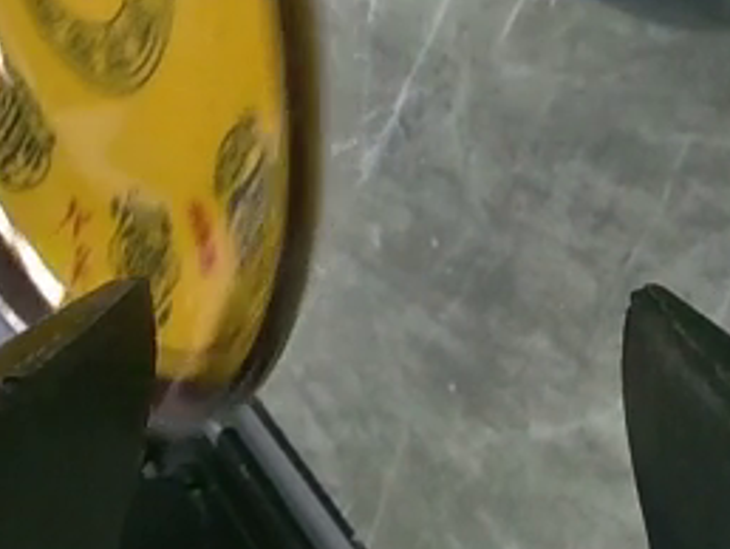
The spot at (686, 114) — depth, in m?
0.253 m
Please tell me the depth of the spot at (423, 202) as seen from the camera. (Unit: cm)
35.0 cm
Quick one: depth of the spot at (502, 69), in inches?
12.2 in
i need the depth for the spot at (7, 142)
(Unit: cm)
20.0 cm
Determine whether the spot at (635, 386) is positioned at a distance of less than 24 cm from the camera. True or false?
true
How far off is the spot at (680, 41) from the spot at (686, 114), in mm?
17 mm
